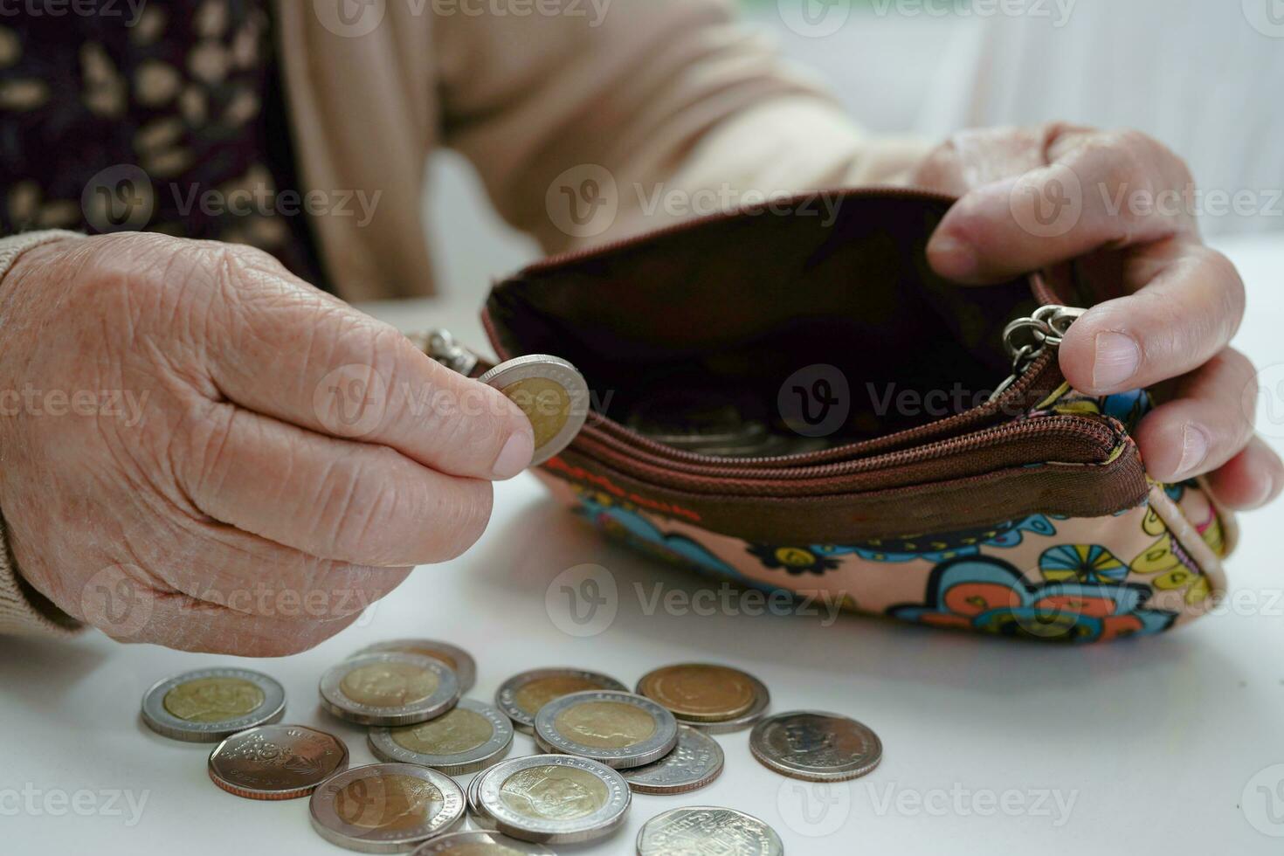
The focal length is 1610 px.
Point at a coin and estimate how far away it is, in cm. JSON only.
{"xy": [554, 798], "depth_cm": 27.0}
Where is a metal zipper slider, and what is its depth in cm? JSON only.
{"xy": [1035, 339], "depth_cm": 31.4}
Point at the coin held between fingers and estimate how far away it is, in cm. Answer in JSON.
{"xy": [542, 402], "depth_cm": 30.4}
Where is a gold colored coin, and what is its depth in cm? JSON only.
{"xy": [700, 692], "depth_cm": 30.8}
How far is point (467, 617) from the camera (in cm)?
33.7
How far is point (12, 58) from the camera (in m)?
0.410
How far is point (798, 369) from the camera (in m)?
0.381
